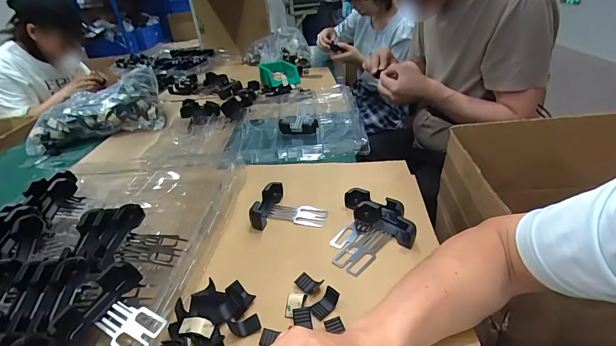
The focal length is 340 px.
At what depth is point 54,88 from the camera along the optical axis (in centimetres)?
134.7

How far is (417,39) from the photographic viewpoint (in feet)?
3.334

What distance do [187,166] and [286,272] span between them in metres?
0.373

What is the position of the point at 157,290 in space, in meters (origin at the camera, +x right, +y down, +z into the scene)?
(-0.182, 0.142, 0.417)

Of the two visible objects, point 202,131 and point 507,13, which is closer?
point 507,13

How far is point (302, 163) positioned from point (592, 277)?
50.7 cm

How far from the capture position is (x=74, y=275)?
1.375 feet

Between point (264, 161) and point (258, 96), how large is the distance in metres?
0.392

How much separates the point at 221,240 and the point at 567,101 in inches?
31.32

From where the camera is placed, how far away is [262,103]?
3.429ft

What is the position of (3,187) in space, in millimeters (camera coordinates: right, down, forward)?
(-703, 34, 796)

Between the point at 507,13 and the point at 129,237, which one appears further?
the point at 507,13

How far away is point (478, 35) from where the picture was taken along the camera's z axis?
0.807m

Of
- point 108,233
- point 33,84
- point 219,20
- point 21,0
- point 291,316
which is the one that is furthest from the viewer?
point 219,20

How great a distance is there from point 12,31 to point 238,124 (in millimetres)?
992

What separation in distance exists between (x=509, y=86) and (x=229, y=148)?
2.138ft

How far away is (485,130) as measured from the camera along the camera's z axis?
78.8 cm

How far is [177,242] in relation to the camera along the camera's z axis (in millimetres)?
478

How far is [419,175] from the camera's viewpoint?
0.975 metres

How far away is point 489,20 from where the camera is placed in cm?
75.6

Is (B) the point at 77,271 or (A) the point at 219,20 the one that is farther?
(A) the point at 219,20

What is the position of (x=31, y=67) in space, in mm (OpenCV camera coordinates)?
(-1013, -388, 1261)

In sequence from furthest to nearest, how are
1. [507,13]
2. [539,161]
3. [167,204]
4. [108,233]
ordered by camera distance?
[539,161], [507,13], [167,204], [108,233]
